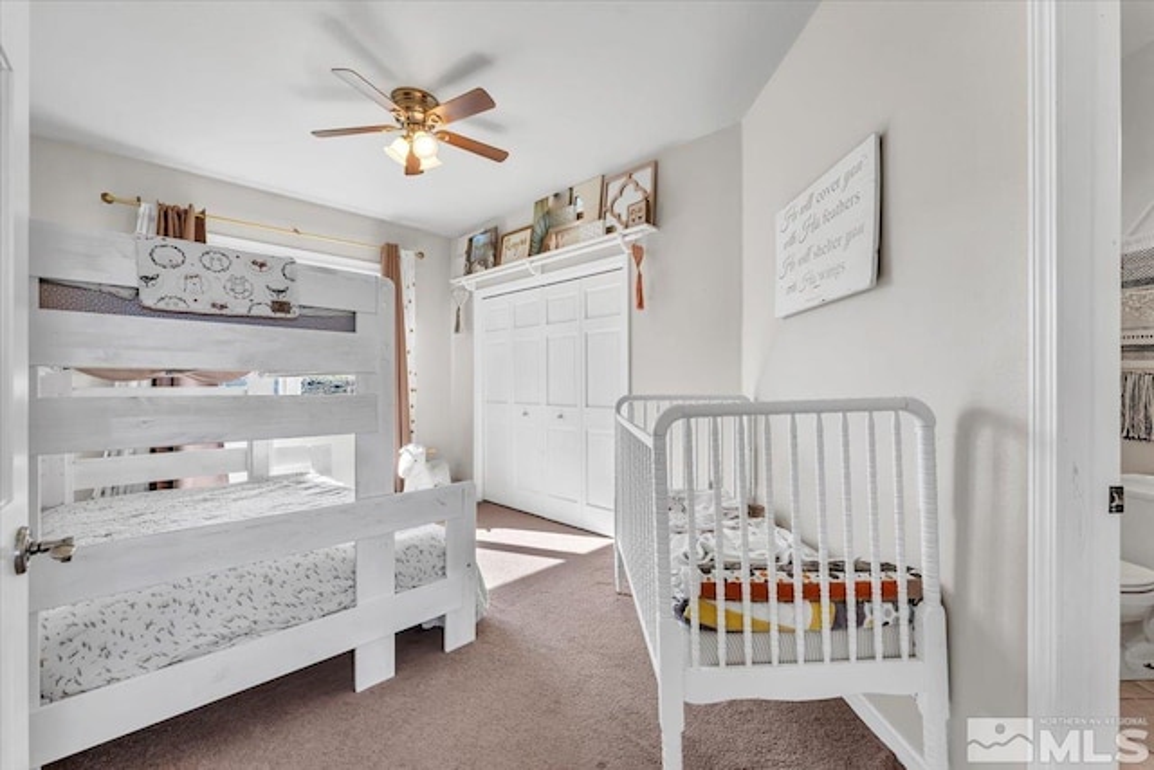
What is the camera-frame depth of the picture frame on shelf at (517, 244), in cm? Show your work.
Opposite edges: (530, 227), (500, 264)
Physical size parallel to the image plane ≈ 37.9 cm
Size in the image = √((530 - 500)² + (264 - 227)²) = 48 px
Focal length ≈ 490 px
Depth = focal length · physical size / size in the image = 490 · 37.9 / 48 = 386.9 cm
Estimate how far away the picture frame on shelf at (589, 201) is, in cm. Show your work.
Opposite edges: (588, 178), (588, 221)
Physical size parallel to the image plane ≈ 28.9 cm
Size in the image = 221 - 178 = 43 px
Depth = focal length · physical size / size in the image = 490 · 28.9 / 43 = 329.3 cm
